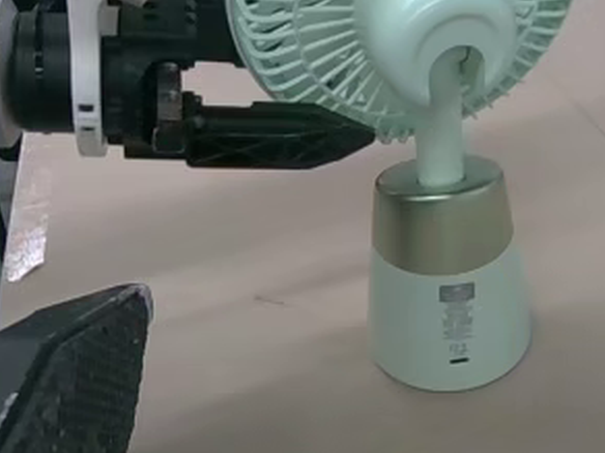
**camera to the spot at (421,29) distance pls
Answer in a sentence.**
From the viewpoint of this photo, the spot at (421,29) is 10.9 inches away.

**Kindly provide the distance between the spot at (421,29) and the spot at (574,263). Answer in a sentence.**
The distance of the spot at (421,29) from the spot at (574,263) is about 7.7 inches.

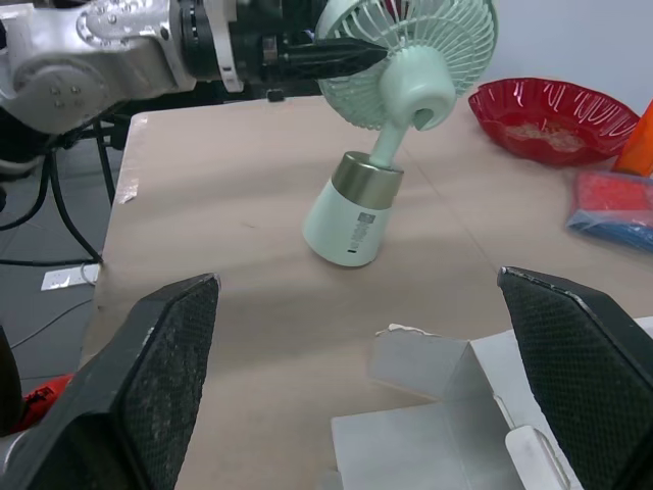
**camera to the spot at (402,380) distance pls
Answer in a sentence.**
From the viewpoint of this photo, the spot at (402,380) is 11.8 inches away.

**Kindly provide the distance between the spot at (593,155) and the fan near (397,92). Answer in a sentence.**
The distance of the spot at (593,155) from the fan near (397,92) is about 13.9 inches.

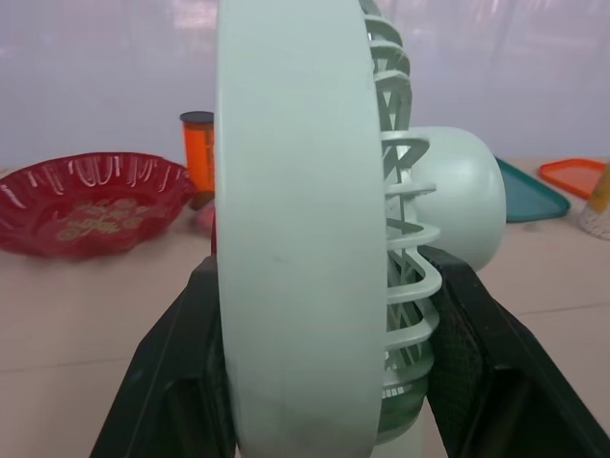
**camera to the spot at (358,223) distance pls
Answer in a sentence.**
From the viewpoint of this photo, the spot at (358,223) is 2.3 inches away.

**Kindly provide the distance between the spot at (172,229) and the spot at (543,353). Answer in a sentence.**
The distance of the spot at (172,229) from the spot at (543,353) is about 17.2 inches.

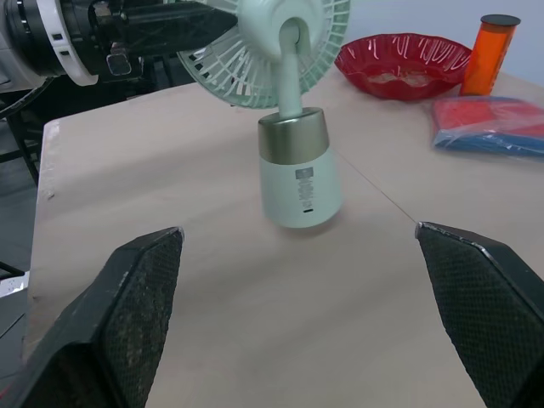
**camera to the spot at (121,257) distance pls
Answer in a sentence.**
From the viewpoint of this photo, the spot at (121,257) is 2.8 inches away.

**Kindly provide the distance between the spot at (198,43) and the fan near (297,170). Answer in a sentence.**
The distance of the spot at (198,43) from the fan near (297,170) is about 4.9 inches.

